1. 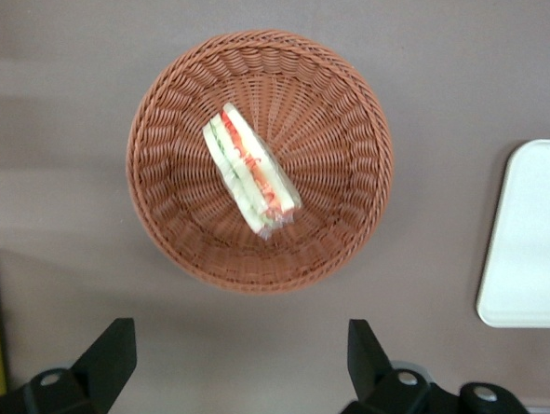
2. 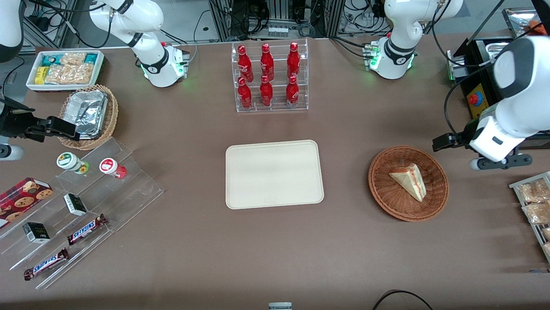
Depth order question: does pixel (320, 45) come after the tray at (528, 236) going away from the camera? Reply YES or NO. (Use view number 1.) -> NO
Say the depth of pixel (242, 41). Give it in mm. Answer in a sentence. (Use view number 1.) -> In camera coordinates, pixel (242, 41) has a depth of 356 mm.
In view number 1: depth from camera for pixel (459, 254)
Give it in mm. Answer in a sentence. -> Pixel (459, 254) is at a depth of 493 mm.
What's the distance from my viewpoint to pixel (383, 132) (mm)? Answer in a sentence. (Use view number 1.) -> Measured from the camera, pixel (383, 132) is 384 mm away.
